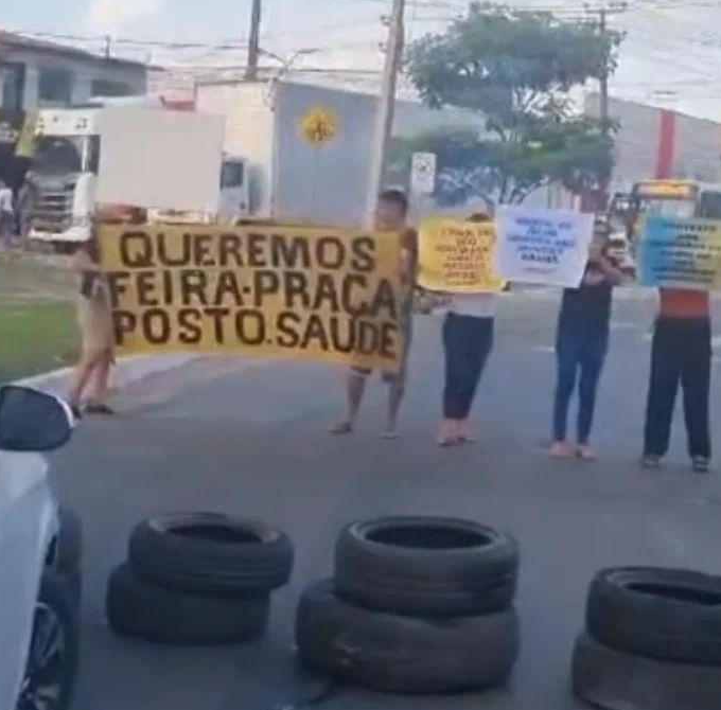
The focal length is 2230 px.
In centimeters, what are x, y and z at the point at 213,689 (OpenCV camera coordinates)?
(-52, 118, 783)

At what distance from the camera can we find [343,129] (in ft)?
183

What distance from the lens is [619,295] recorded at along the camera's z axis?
155ft

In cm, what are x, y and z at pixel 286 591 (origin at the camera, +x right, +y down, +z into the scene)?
(-32, 104, 974)

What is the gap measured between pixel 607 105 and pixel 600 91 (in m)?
1.45

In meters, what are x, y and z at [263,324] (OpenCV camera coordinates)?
(-0.73, -0.23, 16.70)

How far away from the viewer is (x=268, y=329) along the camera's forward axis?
1672 centimetres

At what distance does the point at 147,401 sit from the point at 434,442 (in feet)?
11.6

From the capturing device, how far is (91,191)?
47485 millimetres

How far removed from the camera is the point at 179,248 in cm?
1643

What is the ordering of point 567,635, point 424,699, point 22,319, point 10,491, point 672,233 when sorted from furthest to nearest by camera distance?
1. point 22,319
2. point 672,233
3. point 567,635
4. point 424,699
5. point 10,491

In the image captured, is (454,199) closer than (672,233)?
No

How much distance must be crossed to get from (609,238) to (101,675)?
8994mm

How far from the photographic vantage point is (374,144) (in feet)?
130

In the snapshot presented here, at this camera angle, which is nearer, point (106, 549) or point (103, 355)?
point (106, 549)

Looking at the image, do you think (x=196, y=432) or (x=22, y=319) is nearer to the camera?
(x=196, y=432)

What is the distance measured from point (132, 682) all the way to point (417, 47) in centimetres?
5784

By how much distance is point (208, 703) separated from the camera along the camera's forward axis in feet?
25.0

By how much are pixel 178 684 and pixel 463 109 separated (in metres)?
56.4

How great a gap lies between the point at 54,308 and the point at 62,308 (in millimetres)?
288

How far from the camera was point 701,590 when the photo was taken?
26.4 ft

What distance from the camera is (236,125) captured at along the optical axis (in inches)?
2232

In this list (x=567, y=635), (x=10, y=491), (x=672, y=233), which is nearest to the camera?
(x=10, y=491)
